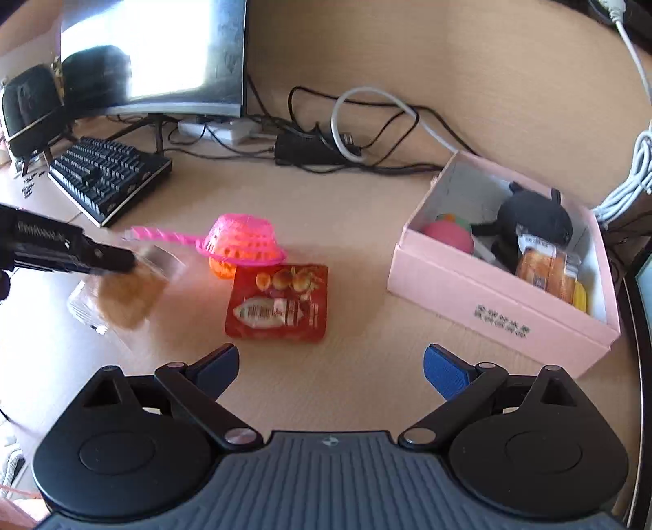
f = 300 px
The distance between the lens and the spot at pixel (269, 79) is seventeen inches.
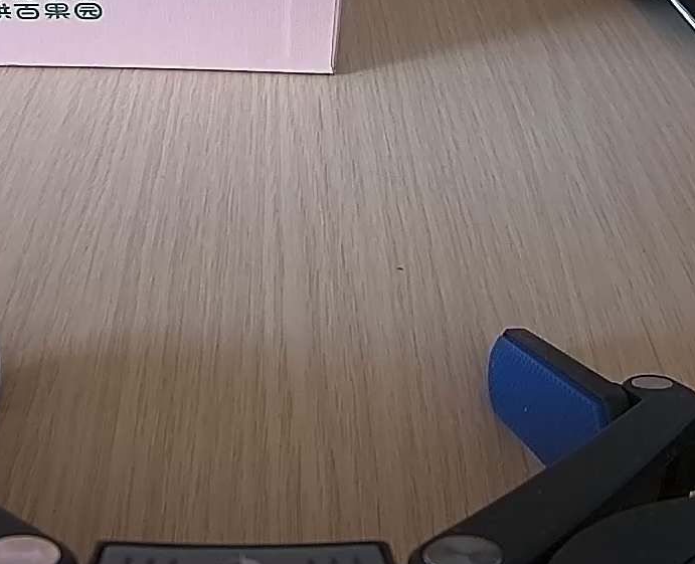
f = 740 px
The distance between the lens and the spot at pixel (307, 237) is seven inches.
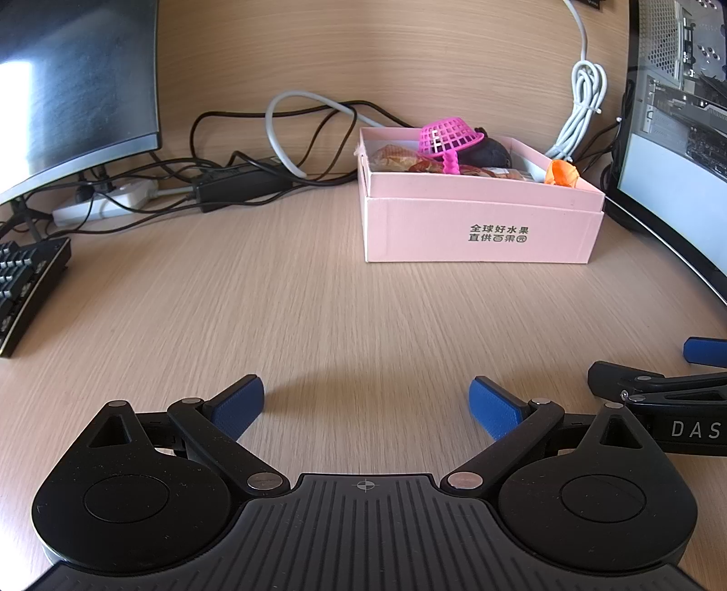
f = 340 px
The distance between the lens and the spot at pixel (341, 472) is five inches.
